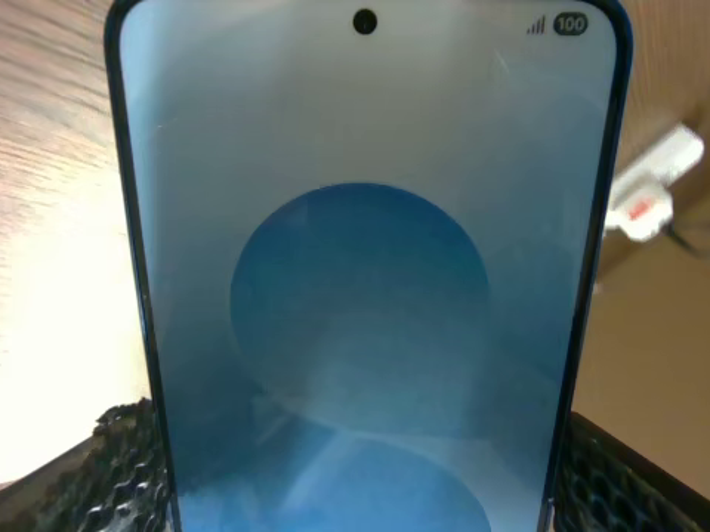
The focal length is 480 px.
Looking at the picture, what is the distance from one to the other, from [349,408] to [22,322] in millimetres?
209

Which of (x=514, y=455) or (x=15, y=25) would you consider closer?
(x=514, y=455)

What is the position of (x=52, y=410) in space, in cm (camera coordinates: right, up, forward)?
(-18.6, -8.9, 29.8)

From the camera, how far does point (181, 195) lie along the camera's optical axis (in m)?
0.077

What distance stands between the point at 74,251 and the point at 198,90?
0.170m

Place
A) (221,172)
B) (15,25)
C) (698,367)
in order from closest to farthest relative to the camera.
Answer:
(221,172)
(15,25)
(698,367)

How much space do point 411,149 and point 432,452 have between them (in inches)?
2.15

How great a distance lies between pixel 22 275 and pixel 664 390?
0.867 m

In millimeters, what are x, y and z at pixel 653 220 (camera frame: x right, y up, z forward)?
(285, 43, 448)

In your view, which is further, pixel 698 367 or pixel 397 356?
pixel 698 367

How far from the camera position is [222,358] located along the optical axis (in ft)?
0.277

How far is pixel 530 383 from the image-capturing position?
0.274 feet

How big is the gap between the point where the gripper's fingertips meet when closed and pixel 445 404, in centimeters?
2.0

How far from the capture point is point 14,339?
0.233 meters

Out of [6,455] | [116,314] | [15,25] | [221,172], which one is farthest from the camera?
[6,455]

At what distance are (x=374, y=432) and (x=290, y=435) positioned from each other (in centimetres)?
1.5

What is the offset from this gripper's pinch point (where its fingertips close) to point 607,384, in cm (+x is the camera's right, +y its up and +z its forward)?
(42.6, -16.8, 70.2)

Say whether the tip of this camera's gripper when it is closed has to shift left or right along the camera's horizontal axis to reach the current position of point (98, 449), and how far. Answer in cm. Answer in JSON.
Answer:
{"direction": "left", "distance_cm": 3.9}

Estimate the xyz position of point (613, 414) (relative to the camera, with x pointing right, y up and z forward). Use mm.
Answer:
(433, -249, 787)

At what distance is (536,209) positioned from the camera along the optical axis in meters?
0.074

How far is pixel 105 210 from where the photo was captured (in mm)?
201

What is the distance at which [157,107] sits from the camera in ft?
0.240

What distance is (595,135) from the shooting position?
70 mm

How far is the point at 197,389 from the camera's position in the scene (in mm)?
87

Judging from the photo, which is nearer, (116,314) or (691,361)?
(116,314)

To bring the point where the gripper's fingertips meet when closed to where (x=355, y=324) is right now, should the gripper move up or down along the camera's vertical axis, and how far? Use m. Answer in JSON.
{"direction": "up", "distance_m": 0.024}

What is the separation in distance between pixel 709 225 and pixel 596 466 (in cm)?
86.2
